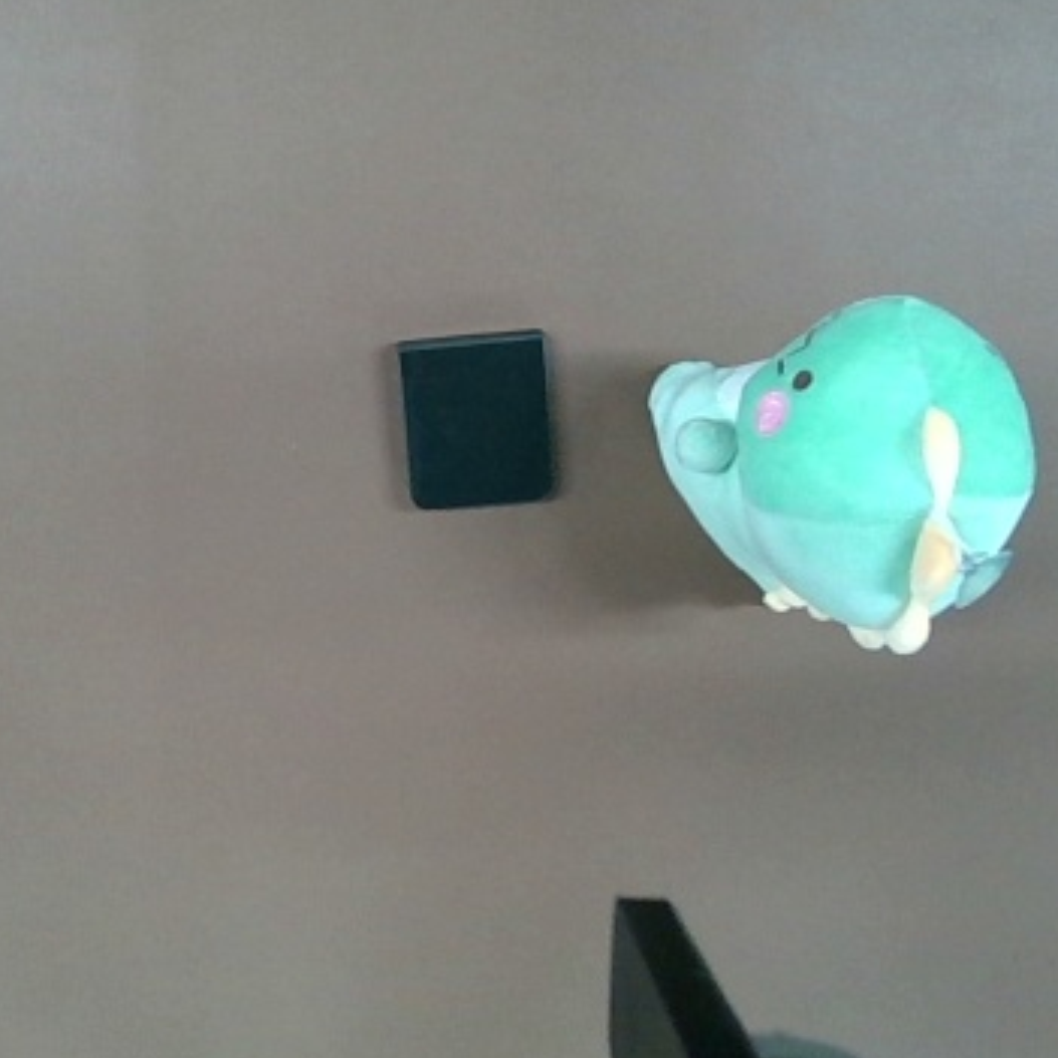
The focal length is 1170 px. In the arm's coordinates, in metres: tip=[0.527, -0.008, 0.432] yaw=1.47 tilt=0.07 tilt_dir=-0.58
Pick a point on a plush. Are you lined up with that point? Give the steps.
Plush: at (866, 465)
Where the gripper would land: (353, 470)
Error right in the image ~ 0.186 m
Error up in the image ~ 0.027 m
Image right, in the arm's axes = (cos(yaw), sin(yaw)) = (cos(1.47), sin(1.47)) = (0.101, 0.995)
Image up, in the arm's axes = (-sin(yaw), cos(yaw)) = (-0.995, 0.101)
Move = error right * image right + error up * image up = 0.186 * (0.101, 0.995) + 0.027 * (-0.995, 0.101) = (-0.008, 0.188) m
Goal = tip + move = (0.527, -0.008) + (-0.008, 0.188) = (0.519, 0.180) m
Distance to move = sqrt((-0.008)**2 + 0.188**2) = 0.188 m
Lined up (within 0.02 m)? 0.188 >= 0.02, so no
